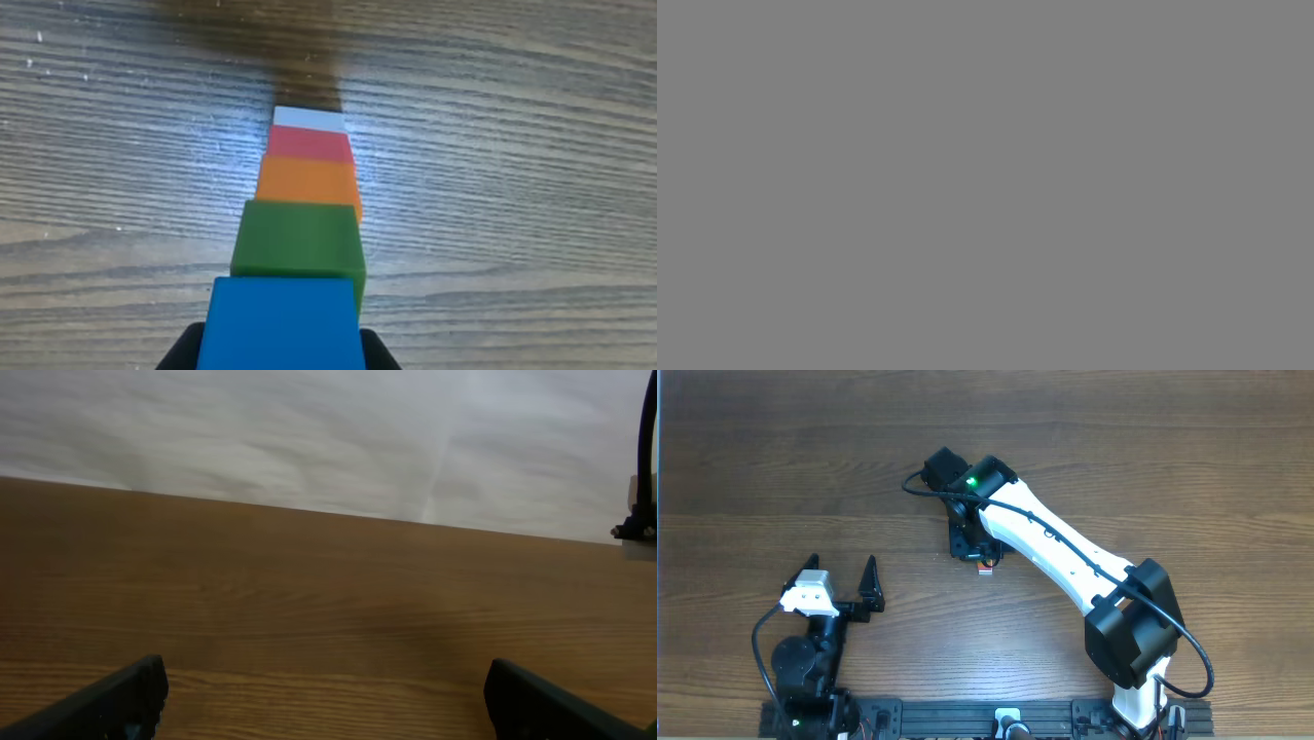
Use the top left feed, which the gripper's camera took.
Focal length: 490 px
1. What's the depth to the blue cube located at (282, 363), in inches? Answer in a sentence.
Seen from the camera, the blue cube located at (282, 363) lies at a depth of 2.9 inches.
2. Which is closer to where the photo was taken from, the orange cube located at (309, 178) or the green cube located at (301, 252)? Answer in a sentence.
Out of the orange cube located at (309, 178) and the green cube located at (301, 252), closest to the camera is the green cube.
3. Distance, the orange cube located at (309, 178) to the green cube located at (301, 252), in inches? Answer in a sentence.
A straight line from the orange cube located at (309, 178) to the green cube located at (301, 252) would be 1.2 inches long.
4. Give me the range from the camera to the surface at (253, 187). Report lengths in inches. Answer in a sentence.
The depth of the surface at (253, 187) is 7.8 inches.
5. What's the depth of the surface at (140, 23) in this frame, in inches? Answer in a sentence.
The surface at (140, 23) sits 6.6 inches from the camera.
